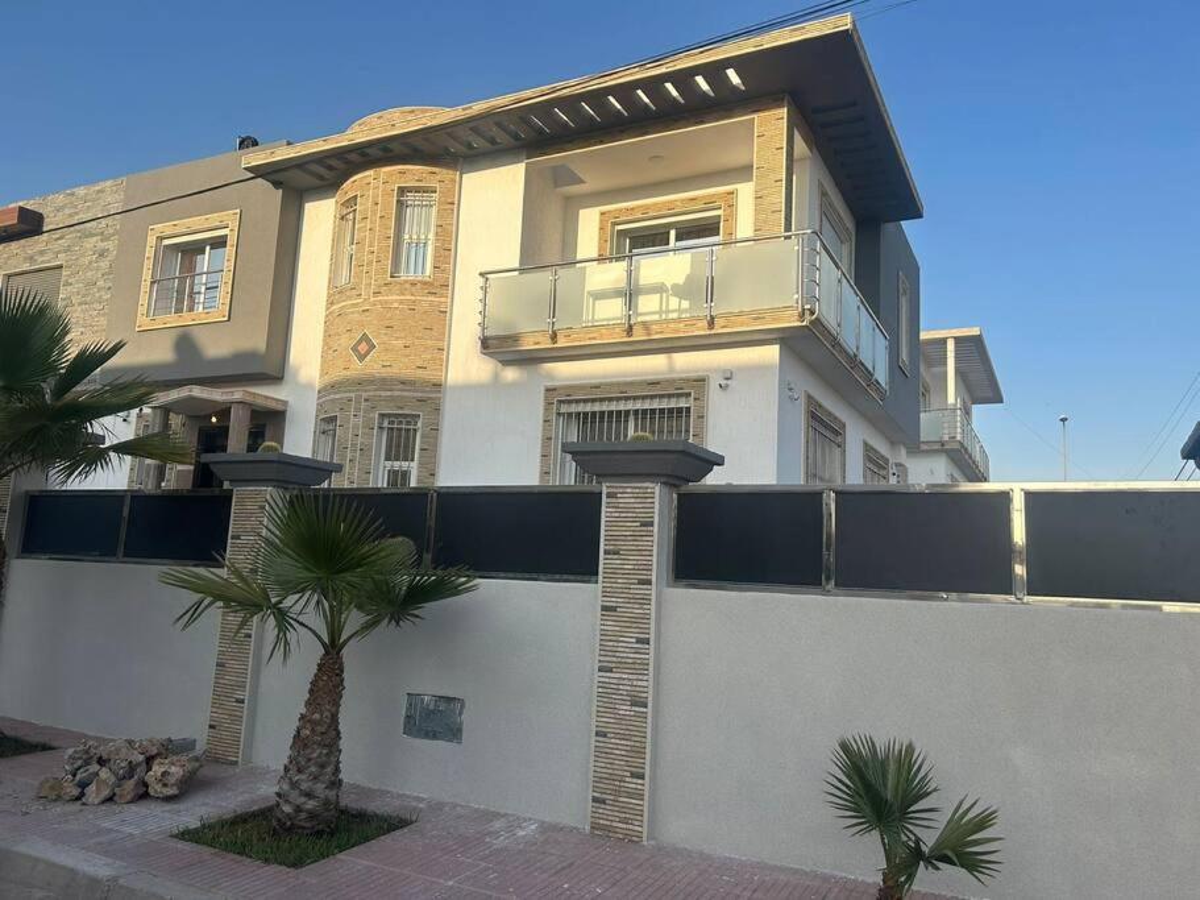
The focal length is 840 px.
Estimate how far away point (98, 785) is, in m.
7.148
